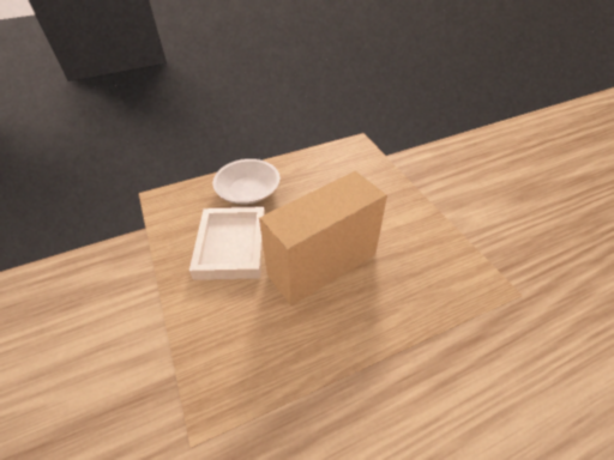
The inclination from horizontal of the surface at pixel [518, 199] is 0 degrees.
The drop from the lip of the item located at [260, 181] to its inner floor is 2 cm.
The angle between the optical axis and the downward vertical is 43 degrees.
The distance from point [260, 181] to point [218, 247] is 14 cm.
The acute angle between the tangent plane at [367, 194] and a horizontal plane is 0 degrees.
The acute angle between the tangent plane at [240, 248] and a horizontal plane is 0 degrees.
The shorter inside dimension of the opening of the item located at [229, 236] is 7 cm.
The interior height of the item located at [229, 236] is 1 cm.
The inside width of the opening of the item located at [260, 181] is 9 cm.
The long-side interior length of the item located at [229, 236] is 9 cm.
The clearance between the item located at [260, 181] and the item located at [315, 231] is 10 cm.
